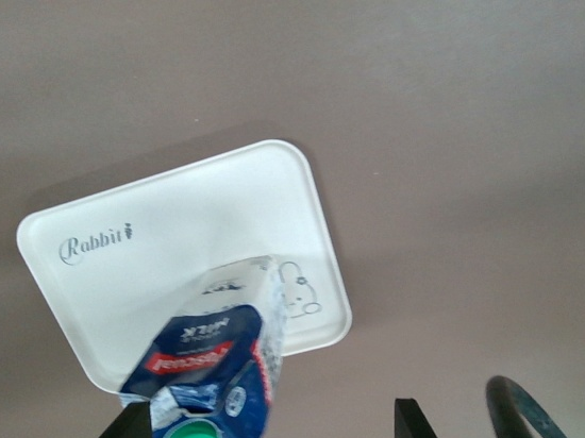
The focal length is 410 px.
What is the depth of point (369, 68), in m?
0.36
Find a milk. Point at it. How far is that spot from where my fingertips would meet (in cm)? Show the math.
Where the fingertips would meet: pixel (273, 406), depth ≈ 16.4 cm
Milk: pixel (218, 367), depth ≈ 25.0 cm
Ahead = object depth − fingertip depth = 25.0 − 16.4 = 8.6 cm
Right of the fingertips ≈ -3.9 cm
Down from the fingertips ≈ 0.7 cm
Straight-line distance = √(ahead² + right² + down²) = √(8.6² + (-3.9)² + 0.7²) = 9.5 cm
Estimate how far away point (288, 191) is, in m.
0.39
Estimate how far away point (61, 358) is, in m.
0.47
